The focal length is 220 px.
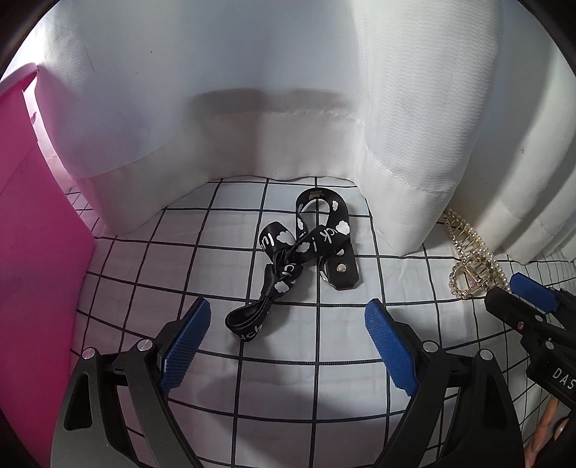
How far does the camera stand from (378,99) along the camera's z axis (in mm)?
94

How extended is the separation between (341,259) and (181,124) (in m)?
0.163

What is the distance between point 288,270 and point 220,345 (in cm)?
6.4

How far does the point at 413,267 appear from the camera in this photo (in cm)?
15.3

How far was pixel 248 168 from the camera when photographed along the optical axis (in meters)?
0.199

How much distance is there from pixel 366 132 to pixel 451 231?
0.125 metres

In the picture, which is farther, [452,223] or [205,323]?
[452,223]

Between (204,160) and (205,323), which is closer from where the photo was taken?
(205,323)

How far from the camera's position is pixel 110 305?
12.9 centimetres

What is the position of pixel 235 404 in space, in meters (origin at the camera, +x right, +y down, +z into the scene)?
(-0.031, 0.097, 0.101)

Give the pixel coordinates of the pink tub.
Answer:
(32, 252)

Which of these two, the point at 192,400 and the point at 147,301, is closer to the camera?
the point at 192,400

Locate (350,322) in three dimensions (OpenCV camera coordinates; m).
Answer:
(0.040, 0.052, 0.132)

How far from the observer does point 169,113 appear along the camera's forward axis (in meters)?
0.129

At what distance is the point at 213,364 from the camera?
115 millimetres

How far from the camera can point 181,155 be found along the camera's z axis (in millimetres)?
164

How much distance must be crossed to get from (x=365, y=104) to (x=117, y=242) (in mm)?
234

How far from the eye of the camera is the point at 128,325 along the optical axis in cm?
12.2

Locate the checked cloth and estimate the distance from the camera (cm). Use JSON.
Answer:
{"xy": [288, 373], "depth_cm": 11.4}
